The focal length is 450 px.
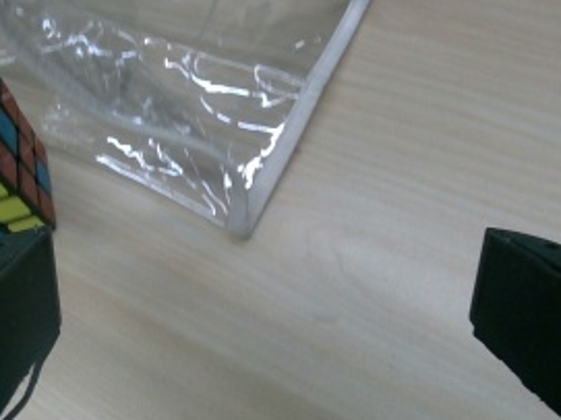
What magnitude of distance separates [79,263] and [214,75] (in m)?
0.134

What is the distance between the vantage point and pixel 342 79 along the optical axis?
26.7 centimetres

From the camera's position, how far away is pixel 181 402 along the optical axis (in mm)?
176

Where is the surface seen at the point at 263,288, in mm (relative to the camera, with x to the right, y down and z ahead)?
(-8, 35, 202)

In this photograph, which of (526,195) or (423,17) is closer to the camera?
(526,195)

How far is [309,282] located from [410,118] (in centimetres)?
11.0

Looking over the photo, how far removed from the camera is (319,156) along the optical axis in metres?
0.239

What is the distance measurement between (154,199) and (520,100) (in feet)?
0.668

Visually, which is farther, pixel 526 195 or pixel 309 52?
pixel 309 52

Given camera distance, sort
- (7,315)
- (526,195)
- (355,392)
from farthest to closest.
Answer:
(526,195)
(355,392)
(7,315)

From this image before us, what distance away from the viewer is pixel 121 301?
0.642ft

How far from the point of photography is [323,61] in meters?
0.271

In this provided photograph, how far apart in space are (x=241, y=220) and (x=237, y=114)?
2.64 inches

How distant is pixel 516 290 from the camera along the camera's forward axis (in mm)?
84

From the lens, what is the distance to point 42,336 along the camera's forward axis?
7.7 centimetres

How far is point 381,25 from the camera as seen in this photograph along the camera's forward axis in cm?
29.1

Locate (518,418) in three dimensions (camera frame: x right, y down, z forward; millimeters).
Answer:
(89, 79, 181)

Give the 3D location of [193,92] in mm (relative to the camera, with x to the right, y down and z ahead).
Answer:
(-51, -69, 258)

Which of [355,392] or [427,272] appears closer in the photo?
[355,392]

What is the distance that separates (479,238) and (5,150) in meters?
0.213

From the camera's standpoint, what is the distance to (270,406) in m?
0.178

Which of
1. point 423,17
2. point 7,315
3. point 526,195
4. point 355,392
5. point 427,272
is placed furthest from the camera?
point 423,17

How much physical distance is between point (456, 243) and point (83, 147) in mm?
195
